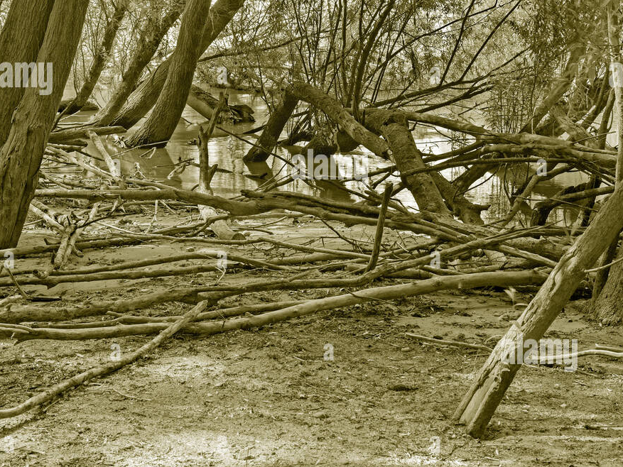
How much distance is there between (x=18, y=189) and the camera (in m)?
5.70

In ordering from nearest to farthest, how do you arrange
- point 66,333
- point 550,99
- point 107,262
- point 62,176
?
point 66,333
point 107,262
point 550,99
point 62,176

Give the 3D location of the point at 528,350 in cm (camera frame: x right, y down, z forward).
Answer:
(84, 45, 318)

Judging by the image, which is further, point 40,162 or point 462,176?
point 462,176

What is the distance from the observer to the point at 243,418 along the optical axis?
3293mm

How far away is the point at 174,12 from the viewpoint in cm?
1164

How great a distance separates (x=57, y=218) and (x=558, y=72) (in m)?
5.16

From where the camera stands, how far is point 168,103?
450 inches

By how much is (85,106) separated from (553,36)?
9.32 metres

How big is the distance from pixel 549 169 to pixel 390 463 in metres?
4.46

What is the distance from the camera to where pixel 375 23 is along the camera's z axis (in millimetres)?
8271

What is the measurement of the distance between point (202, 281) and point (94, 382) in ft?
5.62

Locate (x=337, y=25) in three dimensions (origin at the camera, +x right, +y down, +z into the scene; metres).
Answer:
(0.29, -2.26, 8.88)

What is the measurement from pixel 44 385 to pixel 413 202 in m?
6.38

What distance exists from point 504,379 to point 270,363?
126 cm

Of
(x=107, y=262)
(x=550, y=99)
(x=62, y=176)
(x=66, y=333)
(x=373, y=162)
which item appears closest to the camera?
(x=66, y=333)

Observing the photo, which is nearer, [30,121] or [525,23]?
[30,121]

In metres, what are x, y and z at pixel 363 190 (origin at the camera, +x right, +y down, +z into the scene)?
(0.42, -0.35, 6.68)

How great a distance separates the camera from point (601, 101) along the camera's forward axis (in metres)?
6.75

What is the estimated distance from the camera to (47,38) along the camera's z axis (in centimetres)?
574

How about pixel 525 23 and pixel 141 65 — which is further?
pixel 141 65

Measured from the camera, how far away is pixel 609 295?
459 centimetres

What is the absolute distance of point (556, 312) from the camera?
314cm
